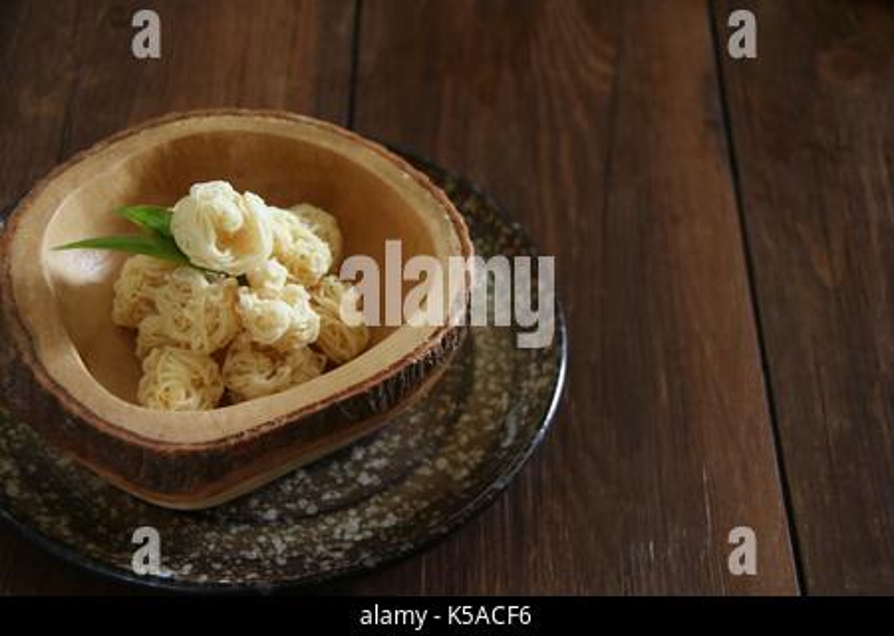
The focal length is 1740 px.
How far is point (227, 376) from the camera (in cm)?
69.6
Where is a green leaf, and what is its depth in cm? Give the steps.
Pixel: (132, 247)
Opposite edges: (54, 247), (187, 259)
Span in pixels = sqrt((187 - 54)^2 + (259 - 247)^2) = 134 px
Actual span ≈ 5.3 cm
Depth = focal length * actual span / span in pixels = 1740 * 5.3 / 134 = 68.8 cm
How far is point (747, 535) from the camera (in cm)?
74.4
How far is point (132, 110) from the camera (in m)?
0.887
